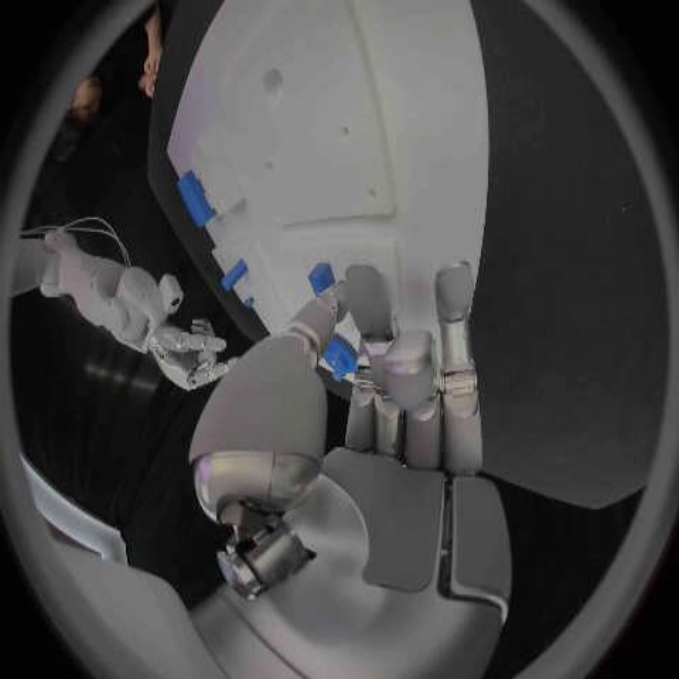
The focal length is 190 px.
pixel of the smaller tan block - not visible
